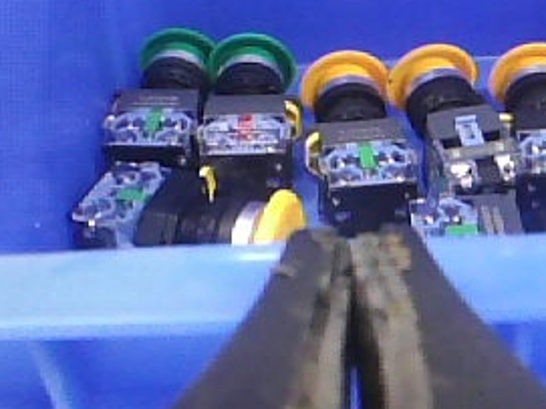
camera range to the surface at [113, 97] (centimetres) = 41
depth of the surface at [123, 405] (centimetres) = 16
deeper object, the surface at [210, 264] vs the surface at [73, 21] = surface at [73, 21]
